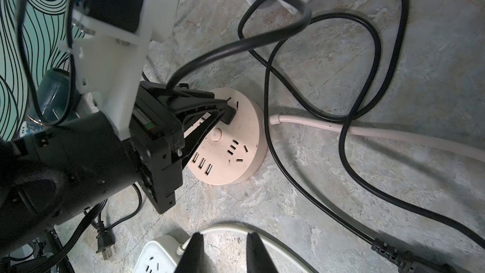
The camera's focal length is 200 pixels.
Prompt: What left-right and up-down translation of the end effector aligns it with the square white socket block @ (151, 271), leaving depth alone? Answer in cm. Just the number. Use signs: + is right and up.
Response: [-8.8, -17.6]

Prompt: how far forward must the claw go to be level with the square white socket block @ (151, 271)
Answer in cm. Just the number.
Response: 9.0

